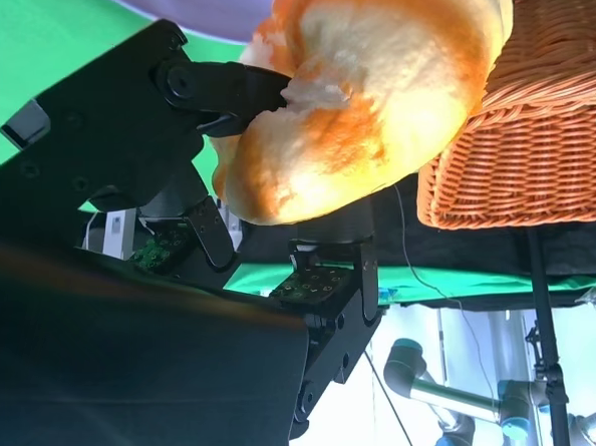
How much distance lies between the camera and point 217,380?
63 millimetres

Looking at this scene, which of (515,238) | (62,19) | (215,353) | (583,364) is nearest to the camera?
(215,353)

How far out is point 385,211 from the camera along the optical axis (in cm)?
79.8

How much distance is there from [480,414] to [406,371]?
247 mm

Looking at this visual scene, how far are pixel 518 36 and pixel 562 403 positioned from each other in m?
0.699

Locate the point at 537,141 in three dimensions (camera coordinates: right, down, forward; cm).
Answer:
(17.5, -5.9, 27.8)

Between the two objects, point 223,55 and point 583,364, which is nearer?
point 223,55

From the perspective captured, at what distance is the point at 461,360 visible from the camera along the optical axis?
1476mm

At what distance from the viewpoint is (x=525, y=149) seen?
28.0 centimetres

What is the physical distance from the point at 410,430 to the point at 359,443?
241 mm

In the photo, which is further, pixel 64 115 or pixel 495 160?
pixel 495 160

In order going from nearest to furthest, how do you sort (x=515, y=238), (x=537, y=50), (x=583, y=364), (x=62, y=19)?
(x=537, y=50)
(x=62, y=19)
(x=515, y=238)
(x=583, y=364)

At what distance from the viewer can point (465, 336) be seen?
1.487 metres

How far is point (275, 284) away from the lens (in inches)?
32.95

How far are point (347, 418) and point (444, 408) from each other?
24.51 inches

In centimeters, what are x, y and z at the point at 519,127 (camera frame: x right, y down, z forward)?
(16.1, -7.0, 27.7)

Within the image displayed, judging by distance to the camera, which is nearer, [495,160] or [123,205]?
[123,205]

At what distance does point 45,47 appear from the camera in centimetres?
23.5

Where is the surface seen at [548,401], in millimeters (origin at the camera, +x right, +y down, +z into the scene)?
(423, 302, 642)

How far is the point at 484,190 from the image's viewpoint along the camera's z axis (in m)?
0.288

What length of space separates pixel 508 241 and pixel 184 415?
2.559 ft

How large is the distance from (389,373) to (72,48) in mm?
1321

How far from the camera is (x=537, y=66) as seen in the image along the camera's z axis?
14.2 centimetres
